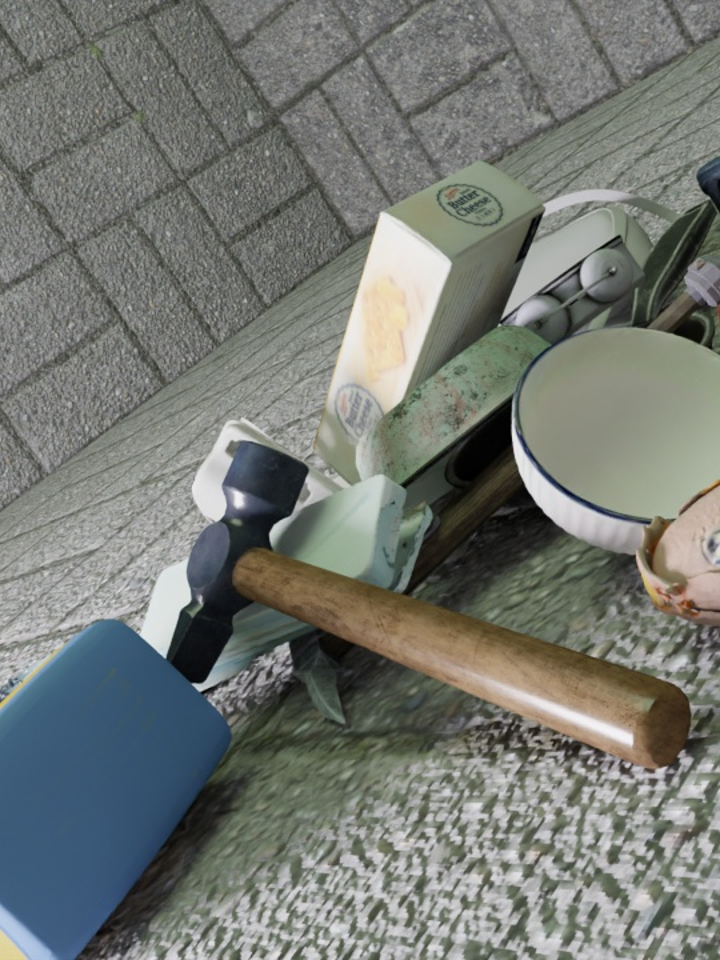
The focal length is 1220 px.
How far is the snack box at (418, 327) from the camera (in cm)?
79.5
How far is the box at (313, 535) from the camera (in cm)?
68.0
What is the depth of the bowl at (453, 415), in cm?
71.6
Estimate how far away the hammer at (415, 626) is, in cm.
53.8
